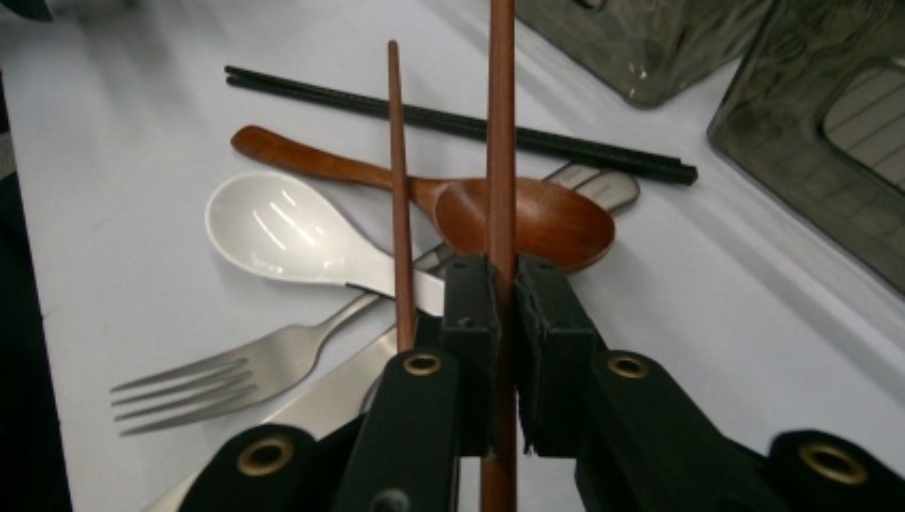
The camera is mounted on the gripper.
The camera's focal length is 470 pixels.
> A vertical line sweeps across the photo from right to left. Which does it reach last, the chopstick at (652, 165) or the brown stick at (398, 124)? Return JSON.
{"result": "the brown stick"}
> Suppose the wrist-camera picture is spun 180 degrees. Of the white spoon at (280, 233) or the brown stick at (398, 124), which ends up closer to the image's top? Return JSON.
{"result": "the white spoon"}
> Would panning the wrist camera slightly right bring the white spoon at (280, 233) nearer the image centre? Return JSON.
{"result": "no"}
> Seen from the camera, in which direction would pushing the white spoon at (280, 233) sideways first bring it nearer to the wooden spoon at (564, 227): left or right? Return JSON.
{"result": "right"}
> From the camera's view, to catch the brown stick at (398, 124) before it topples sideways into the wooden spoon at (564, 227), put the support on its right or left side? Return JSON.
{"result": "right"}
